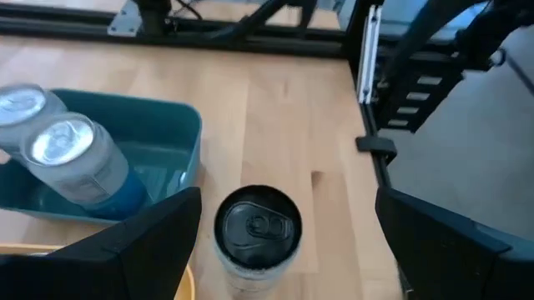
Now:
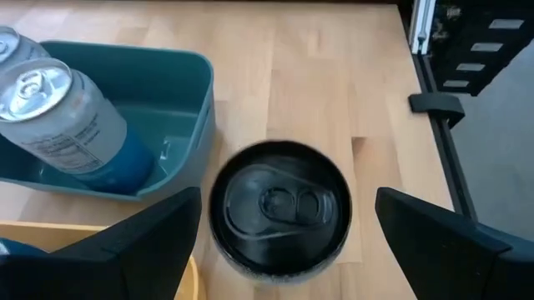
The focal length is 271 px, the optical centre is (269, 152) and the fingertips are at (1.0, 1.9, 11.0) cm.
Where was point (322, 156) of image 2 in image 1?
[284, 195]
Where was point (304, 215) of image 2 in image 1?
[273, 232]
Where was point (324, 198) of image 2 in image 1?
[285, 222]
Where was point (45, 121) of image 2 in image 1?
[74, 164]
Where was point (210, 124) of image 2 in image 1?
[196, 161]
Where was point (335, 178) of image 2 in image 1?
[292, 209]
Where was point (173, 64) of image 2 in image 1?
[167, 112]
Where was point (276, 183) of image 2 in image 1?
[256, 213]
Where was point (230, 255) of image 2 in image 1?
[229, 259]
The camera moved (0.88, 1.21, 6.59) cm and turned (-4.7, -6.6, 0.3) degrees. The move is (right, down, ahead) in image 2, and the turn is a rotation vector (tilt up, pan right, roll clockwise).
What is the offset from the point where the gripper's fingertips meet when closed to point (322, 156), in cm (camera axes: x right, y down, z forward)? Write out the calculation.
Match in image 1: (284, 195)
Lens distortion: small
Without the rotation = (284, 195) rotated by (4.7, 6.6, -0.3) degrees = (316, 173)
Parallax in y = 173 - 156 = 17 px
Pixels from centre = 173 - 152 = 21 px
Depth = (focal length * move down - pixels from centre * move ahead) / parallax = (271 * 1.21 - 21 * 6.59) / 17 = (327.91 - 138.39) / 17 = 189.52 / 17 = 11.1 cm
Right of the camera = (x - centre x) * depth / focal length = (322 - 269) * 11.1 / 271 = 2.2 cm
Down from the camera = (y - centre y) * depth / focal length = (156 - 152) * 11.1 / 271 = 0.2 cm
Offset = (right, down, depth) - fingertips = (2.2, 0.2, 11.1) - (1.0, 1.9, 11.0) = (1.2, -1.7, 0.1) cm
If I closed now, would that point be between the fingertips? maybe
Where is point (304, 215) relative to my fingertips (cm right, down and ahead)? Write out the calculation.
Match in image 1: (273, 232)
Lens distortion: small
Without the rotation = (273, 232) rotated by (4.7, 6.6, -0.3) degrees = (304, 209)
Parallax in y = 209 - 215 = -6 px, too small to triangulate
Depth by eye ≈ 10.1 cm
Right of the camera = (x - centre x) * depth / focal length = (304 - 269) * 10.1 / 271 = 1.3 cm
Down from the camera = (y - centre y) * depth / focal length = (215 - 152) * 10.1 / 271 = 2.3 cm
Offset = (right, down, depth) - fingertips = (1.3, 2.3, 10.1) - (1.0, 1.9, 11.0) = (0.3, 0.4, -0.9) cm
If I closed now, would that point be between the fingertips? yes
